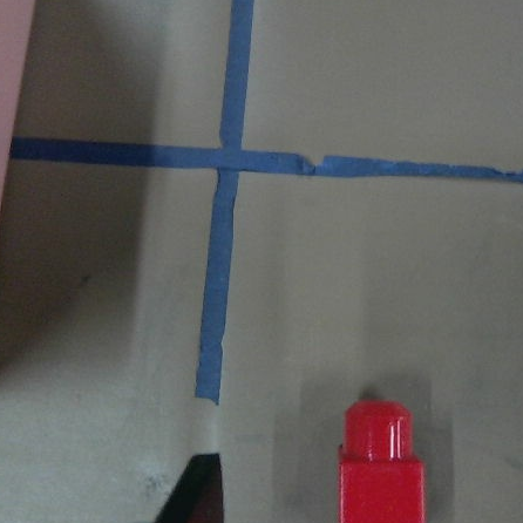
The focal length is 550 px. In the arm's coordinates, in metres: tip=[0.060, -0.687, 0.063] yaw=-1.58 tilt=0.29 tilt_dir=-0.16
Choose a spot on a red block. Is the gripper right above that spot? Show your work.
Red block: at (382, 508)
Spot straight below the gripper: (372, 442)
Error right in the picture ≈ 0.003 m
Error up in the picture ≈ -0.023 m
Picture right, in the arm's axes = (cos(yaw), sin(yaw)) = (cos(-1.58), sin(-1.58)) = (-0.009, -1.000)
Picture up, in the arm's axes = (-sin(yaw), cos(yaw)) = (1.000, -0.009)
Move = error right × picture right + error up × picture up = 0.003 × (-0.009, -1.000) + (-0.023) × (1.000, -0.009) = (-0.023, -0.003) m
Goal = tip + move = (0.060, -0.687) + (-0.023, -0.003) = (0.037, -0.690) m
Distance to move = √((-0.023)² + (-0.003)²) = 0.023 m
Lined up (within 0.02 m)? 0.023 ≥ 0.02, so no
